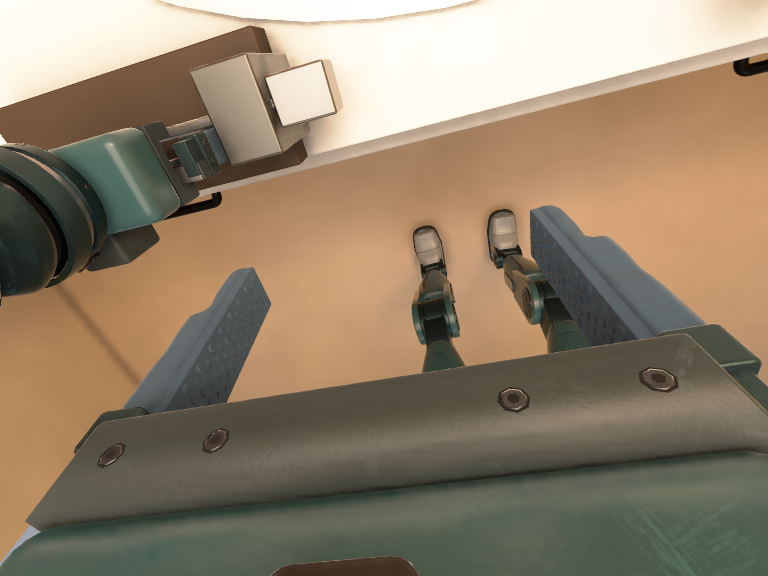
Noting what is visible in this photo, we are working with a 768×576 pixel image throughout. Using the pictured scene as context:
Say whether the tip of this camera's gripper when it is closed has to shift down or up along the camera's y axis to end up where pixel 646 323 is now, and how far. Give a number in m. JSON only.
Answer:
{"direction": "down", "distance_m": 0.019}

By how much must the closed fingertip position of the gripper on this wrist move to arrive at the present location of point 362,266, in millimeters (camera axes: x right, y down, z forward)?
(-82, -69, 1237)

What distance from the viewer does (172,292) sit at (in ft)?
4.89

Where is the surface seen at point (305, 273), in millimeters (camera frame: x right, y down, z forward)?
(-298, -55, 1416)

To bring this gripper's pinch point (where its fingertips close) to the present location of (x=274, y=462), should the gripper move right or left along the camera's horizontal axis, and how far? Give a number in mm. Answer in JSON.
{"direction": "left", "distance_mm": 19}

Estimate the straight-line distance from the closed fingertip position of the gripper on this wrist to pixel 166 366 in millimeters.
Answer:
86

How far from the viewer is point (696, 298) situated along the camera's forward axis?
139.8 cm

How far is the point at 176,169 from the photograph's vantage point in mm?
225

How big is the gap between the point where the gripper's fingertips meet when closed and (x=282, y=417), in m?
0.10

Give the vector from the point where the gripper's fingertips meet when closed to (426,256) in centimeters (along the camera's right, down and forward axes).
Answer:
(14.3, -9.6, 112.1)

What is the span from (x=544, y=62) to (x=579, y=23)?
0.03 meters

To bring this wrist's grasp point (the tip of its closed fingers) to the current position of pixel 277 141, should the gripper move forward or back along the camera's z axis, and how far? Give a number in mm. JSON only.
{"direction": "forward", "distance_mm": 96}

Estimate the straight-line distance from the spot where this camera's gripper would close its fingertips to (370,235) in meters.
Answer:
1.18

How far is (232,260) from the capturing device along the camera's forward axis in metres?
1.40

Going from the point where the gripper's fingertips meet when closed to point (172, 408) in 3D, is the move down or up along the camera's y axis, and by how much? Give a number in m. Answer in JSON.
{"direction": "down", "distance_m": 0.042}

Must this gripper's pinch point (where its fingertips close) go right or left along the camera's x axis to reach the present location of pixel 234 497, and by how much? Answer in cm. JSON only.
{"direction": "left", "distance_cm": 2.4}

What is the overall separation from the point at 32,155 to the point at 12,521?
168.3cm

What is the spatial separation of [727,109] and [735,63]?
874 millimetres

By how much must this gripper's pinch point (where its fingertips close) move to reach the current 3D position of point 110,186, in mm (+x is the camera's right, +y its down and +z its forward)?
(-144, -41, 41)

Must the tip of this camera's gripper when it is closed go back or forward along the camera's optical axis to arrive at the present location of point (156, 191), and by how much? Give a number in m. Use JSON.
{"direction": "forward", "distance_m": 0.051}
